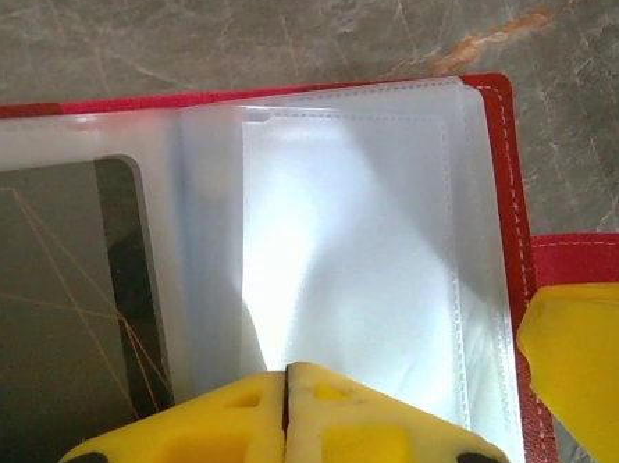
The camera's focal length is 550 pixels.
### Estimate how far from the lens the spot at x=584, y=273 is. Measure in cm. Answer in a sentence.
The camera sees the spot at x=584, y=273 at a depth of 14.2 centimetres.

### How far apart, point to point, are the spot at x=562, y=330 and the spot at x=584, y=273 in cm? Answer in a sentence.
distance from the spot at x=562, y=330 to the spot at x=584, y=273 is roughly 5.1 centimetres

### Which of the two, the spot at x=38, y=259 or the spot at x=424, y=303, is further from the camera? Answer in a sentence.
Depth comparison of the spot at x=38, y=259 and the spot at x=424, y=303: the farther is the spot at x=424, y=303.

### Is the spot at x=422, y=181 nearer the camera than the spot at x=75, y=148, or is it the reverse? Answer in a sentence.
Between the spot at x=422, y=181 and the spot at x=75, y=148, the one closer to the camera is the spot at x=75, y=148.

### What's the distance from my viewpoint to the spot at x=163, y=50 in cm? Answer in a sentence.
The range from the camera to the spot at x=163, y=50 is 9.0 centimetres.

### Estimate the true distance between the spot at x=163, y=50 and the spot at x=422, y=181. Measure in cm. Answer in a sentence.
The Euclidean distance from the spot at x=163, y=50 to the spot at x=422, y=181 measures 5.7 centimetres.

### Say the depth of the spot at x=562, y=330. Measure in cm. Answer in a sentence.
From the look of it, the spot at x=562, y=330 is 9.8 centimetres from the camera.

